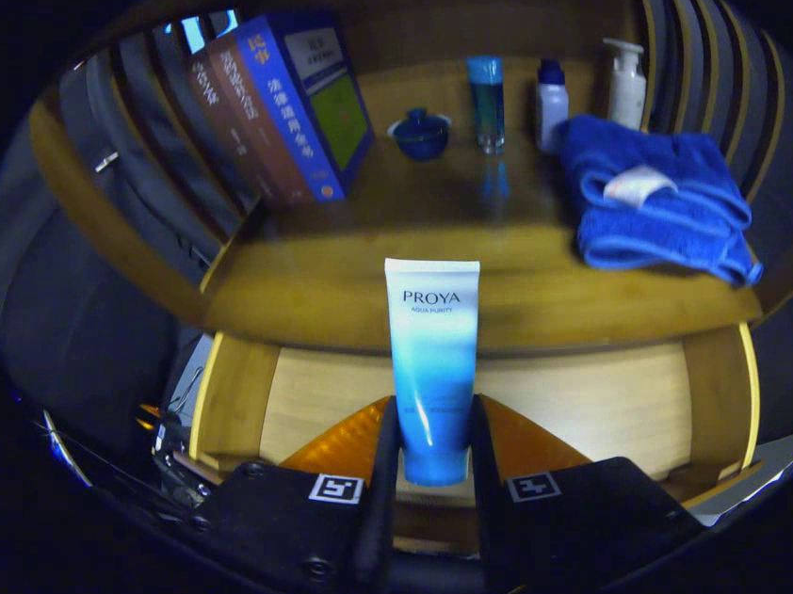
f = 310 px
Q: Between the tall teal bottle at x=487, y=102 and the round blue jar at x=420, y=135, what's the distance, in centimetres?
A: My estimate is 8.6 centimetres.
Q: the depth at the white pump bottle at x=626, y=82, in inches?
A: Close to 9.2 inches.
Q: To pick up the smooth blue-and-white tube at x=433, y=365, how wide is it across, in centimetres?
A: Around 3.3 centimetres, I'd say.
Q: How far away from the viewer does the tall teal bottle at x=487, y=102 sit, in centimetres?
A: Roughly 28.4 centimetres.
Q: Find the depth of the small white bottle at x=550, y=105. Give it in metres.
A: The depth is 0.269 metres.
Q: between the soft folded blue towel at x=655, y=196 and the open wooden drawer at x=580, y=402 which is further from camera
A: It's the open wooden drawer.
